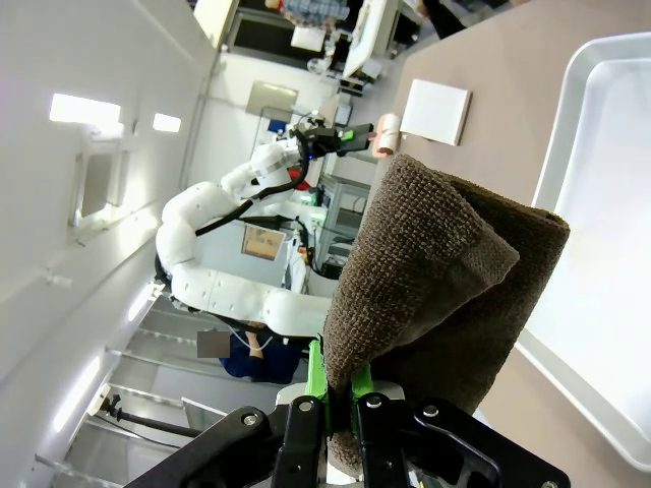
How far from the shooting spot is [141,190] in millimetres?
3776

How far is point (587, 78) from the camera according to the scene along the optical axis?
0.32m

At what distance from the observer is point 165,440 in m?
2.85

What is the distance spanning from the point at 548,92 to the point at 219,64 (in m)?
5.94

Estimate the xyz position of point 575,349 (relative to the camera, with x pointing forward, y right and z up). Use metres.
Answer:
(0.302, 0.248, -0.097)

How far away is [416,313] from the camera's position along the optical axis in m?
0.11

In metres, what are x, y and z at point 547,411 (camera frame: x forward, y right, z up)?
(0.314, 0.231, -0.166)

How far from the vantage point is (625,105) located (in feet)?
0.88

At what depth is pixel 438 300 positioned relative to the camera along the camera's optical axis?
11.0 centimetres

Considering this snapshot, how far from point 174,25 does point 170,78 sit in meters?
0.64

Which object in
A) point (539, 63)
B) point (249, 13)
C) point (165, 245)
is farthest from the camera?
point (249, 13)

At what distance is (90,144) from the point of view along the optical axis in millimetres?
2437

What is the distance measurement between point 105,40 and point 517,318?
3133 millimetres

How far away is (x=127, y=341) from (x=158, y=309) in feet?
3.02

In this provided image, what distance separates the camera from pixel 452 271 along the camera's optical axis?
10.4cm

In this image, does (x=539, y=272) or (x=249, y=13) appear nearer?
(x=539, y=272)

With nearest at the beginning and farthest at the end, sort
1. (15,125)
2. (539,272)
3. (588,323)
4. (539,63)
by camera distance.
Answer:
(539,272), (588,323), (539,63), (15,125)

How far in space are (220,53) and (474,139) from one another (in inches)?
229.34

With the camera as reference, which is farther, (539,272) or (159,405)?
(159,405)

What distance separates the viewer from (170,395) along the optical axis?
3.44 meters

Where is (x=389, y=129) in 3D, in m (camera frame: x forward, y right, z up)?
(0.929, 0.166, 0.320)

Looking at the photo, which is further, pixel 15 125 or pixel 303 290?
pixel 303 290

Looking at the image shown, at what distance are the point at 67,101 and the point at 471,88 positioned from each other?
2.53 m
